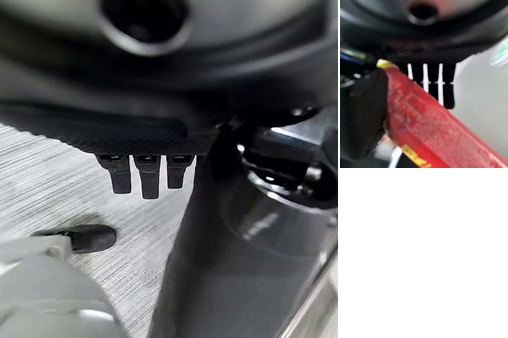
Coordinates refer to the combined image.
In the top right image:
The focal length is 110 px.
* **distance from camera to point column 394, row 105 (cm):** 7.2
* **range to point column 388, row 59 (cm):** 6.8
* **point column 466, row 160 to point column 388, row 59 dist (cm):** 8.2
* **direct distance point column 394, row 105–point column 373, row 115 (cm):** 1.4
